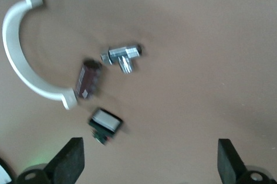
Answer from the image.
Input: how far forward must the claw go to be level with the white curved clamp @ <10, 48>
[inches] A rough figure will do. Write numbers in words.
Output: Nine inches.
Input: Measure how far the white curved clamp @ <10, 48> sits above or below the gripper's centerline in the wrist view. [inches] A rough figure will do. Write numbers in words.
Output: Three inches up.
Input: How far should you strafe to line up with the white curved clamp @ <10, 48> (inches)? A rough figure will do. Write numbers in words.
Output: Ten inches to the left.
